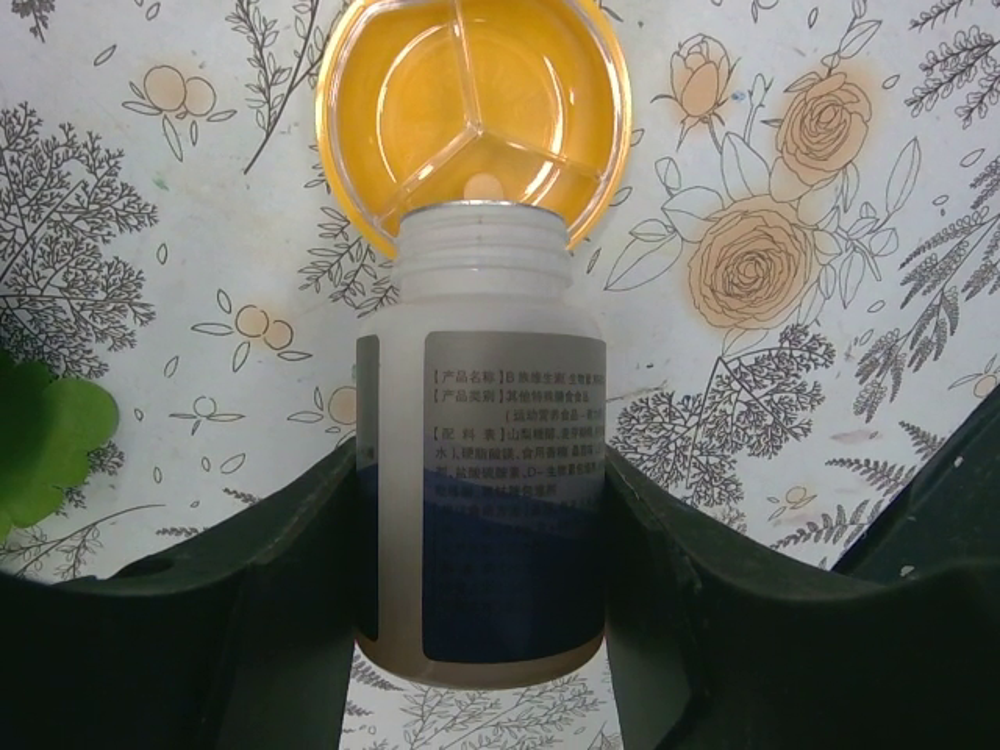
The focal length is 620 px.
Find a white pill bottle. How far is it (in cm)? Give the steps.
Pixel: (480, 374)
Edge pixels: (481, 202), (481, 688)
Apparent span = 688 - 202 = 486 px
Real span ≈ 8.4 cm
Distance = focal length · real span / apparent span = 620 · 8.4 / 486 = 10.7 cm
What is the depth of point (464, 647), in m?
0.10
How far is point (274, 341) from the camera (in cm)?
17.5
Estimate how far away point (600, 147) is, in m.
0.15
